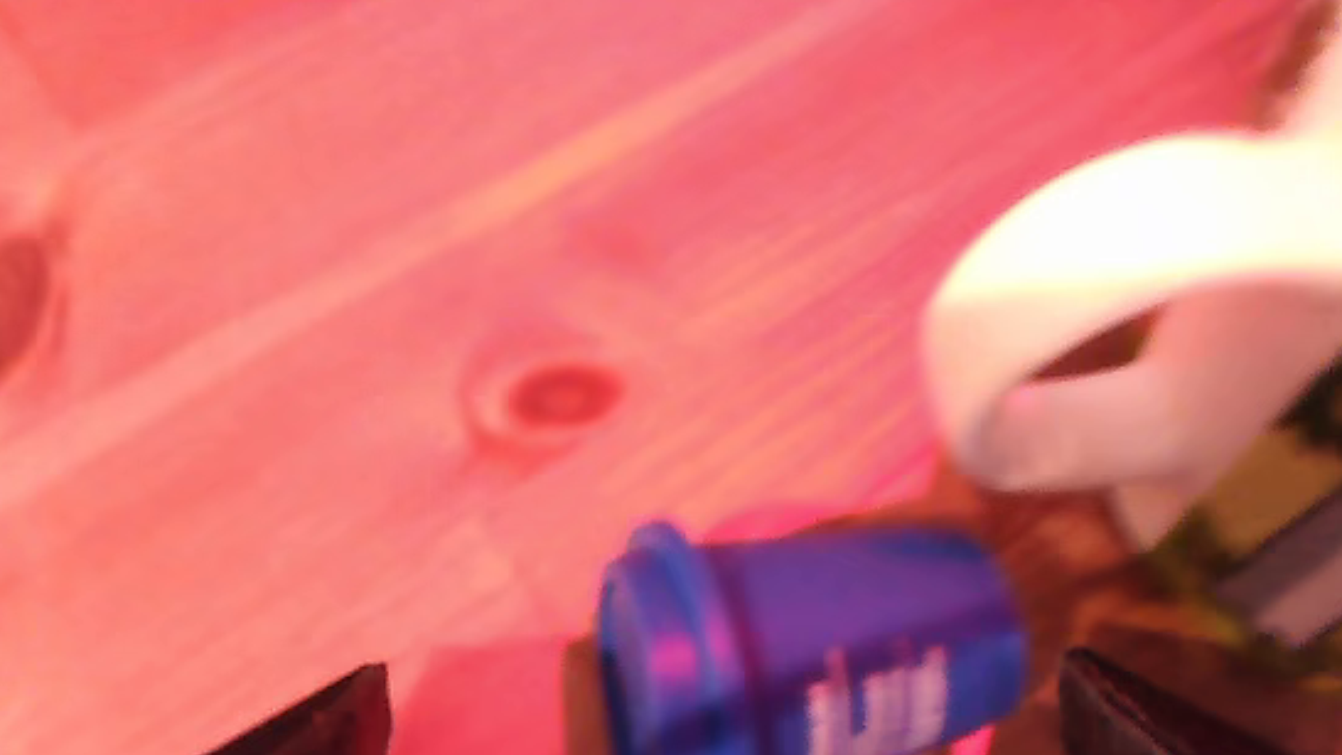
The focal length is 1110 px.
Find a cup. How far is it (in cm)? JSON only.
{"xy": [782, 667], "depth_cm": 11.1}
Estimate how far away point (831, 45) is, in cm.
19.0
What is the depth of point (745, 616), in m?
0.113
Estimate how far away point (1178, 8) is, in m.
0.195
